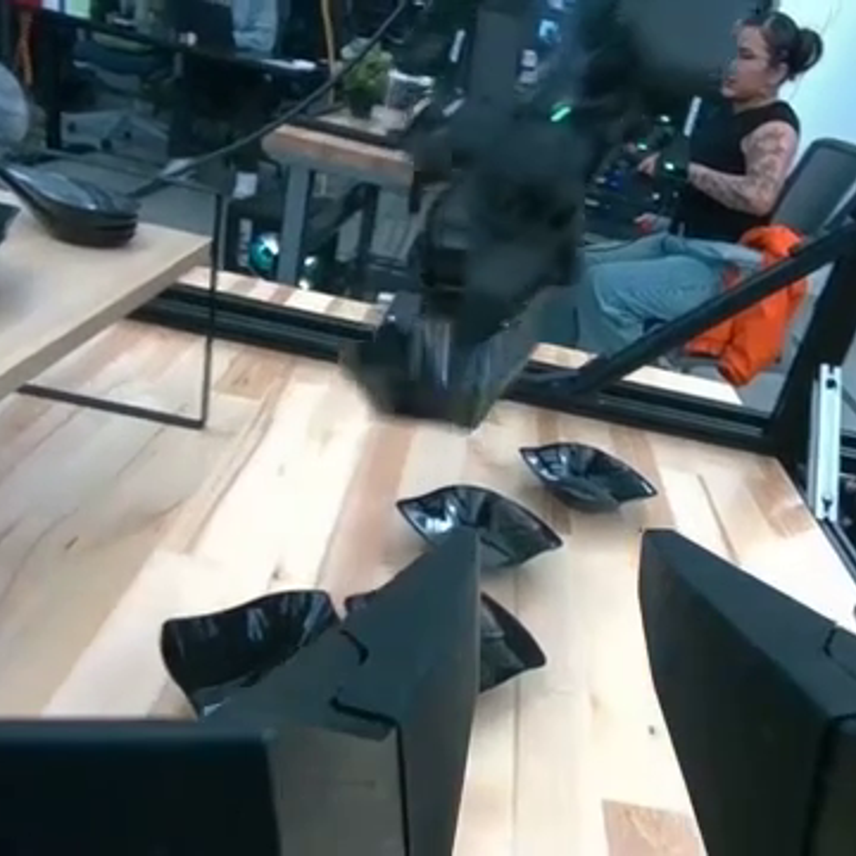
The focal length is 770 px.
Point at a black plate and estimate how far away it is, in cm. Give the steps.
Position in the image: (588, 476)
Edge pixels: (523, 447), (632, 501)
Apparent span = sqrt((632 - 523)^2 + (501 - 447)^2) = 122 px
True span ≈ 9.7 cm
Depth = focal length * true span / apparent span = 770 * 9.7 / 122 = 61.2 cm
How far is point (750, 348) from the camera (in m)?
2.189
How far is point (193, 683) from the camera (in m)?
0.350
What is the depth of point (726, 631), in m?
0.077
